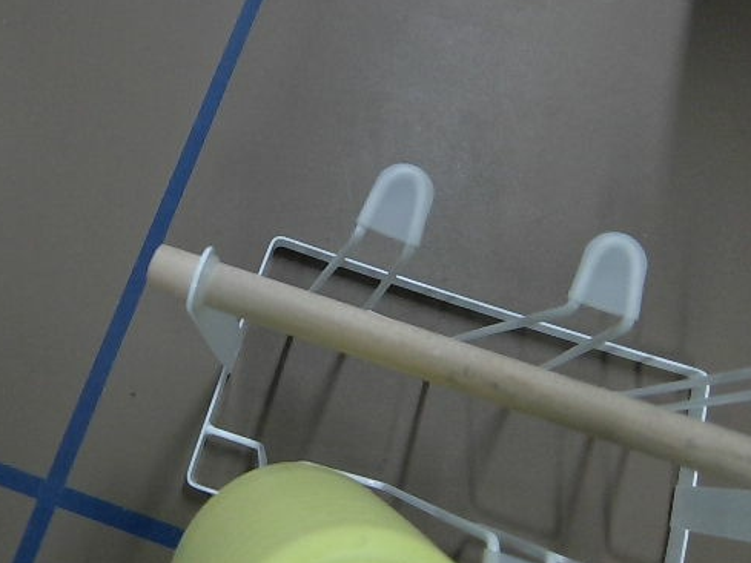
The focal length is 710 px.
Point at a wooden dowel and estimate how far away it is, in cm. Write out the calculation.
Pixel: (329, 322)
Edge pixels: (481, 396), (495, 354)
Apparent size = sqrt((495 - 481)^2 + (396 - 354)^2) = 44 px
Real size ≈ 1.2 cm
Depth = focal length * real size / apparent size = 710 * 1.2 / 44 = 19.4 cm
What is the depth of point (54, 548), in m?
0.338
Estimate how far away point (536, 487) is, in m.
0.342
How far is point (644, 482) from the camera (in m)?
0.342
